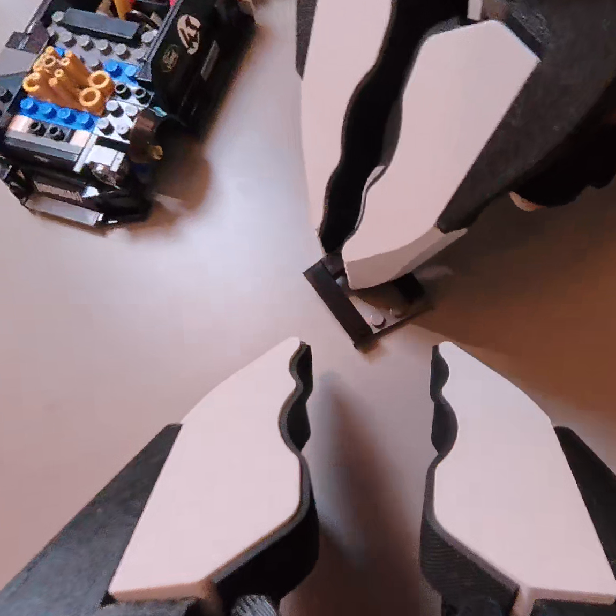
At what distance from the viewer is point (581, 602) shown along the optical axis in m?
0.05

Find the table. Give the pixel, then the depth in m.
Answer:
(28, 336), 0.187 m

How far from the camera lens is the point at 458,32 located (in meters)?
0.10

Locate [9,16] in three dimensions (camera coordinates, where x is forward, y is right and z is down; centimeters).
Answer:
(25.7, -13.6, -13.2)

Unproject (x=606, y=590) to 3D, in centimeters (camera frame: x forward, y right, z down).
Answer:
(5.0, 4.3, 4.0)

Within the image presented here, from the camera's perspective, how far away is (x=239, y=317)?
0.17m

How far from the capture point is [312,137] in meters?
0.14

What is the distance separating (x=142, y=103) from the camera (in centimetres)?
18.7

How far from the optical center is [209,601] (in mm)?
58

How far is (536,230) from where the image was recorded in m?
0.16

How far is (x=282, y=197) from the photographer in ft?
0.62
